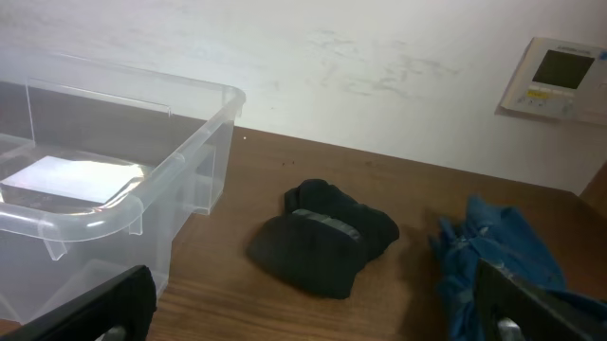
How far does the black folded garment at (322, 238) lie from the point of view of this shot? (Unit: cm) around 30.8cm
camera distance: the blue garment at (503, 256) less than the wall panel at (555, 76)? yes
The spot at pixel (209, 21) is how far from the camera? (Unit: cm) around 54.7cm
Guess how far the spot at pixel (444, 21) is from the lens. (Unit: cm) around 52.5cm
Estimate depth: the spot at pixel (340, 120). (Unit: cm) around 61.8cm
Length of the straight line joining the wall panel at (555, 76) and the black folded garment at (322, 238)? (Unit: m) around 0.558m
